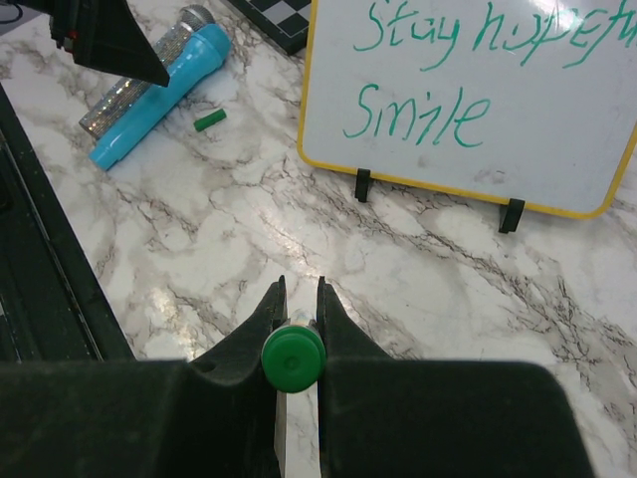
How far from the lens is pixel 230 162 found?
0.460 meters

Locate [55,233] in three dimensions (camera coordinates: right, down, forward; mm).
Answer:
(-310, -9, 451)

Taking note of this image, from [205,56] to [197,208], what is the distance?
0.206 metres

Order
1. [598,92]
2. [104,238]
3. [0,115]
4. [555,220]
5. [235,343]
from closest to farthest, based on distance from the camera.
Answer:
[235,343]
[598,92]
[555,220]
[104,238]
[0,115]

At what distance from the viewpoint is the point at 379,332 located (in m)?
0.357

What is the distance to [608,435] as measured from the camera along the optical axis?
302 millimetres

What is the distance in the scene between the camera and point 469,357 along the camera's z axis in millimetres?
338

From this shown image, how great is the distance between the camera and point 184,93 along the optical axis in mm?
500

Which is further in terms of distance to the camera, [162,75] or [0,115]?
[0,115]

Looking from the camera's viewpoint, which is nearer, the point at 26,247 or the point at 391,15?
the point at 391,15

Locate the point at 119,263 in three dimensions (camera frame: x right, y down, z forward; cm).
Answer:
(-21.8, 2.4, 42.1)

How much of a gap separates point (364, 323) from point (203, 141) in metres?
0.295

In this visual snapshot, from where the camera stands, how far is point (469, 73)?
344 mm

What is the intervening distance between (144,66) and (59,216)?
21.6 centimetres

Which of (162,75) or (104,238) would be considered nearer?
(162,75)

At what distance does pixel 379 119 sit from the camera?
382mm

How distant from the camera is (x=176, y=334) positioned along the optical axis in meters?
0.380

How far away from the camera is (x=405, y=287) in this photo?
14.63 inches

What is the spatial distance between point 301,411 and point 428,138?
275 millimetres

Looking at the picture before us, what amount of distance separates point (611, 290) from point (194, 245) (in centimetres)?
40.5

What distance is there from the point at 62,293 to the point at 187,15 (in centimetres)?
38.3

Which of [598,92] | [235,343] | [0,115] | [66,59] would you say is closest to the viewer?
[235,343]

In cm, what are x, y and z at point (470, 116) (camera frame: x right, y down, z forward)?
(13.6, -11.4, 35.4)
